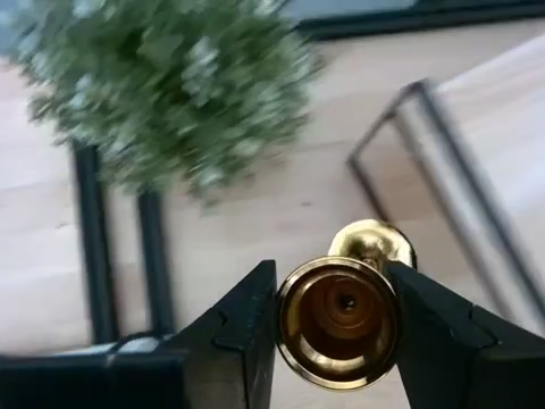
Query: How far from point column 392, row 323 is the gold candle stick holder seen at column 338, row 318?
Result: Roughly 1.3 cm.
Query: How far from point column 276, row 389 is point column 283, row 167?
Result: Roughly 22.5 cm.
Query: How far from point column 285, row 51 is point column 340, row 199?
Result: Roughly 19.8 cm.
Query: How far from point column 370, row 50 is point column 320, row 247?
Result: Roughly 22.5 cm.
Query: What's the z-distance of the gold candle stick holder seen at column 338, row 318 from the camera?
Result: I'd estimate 9.0 cm.
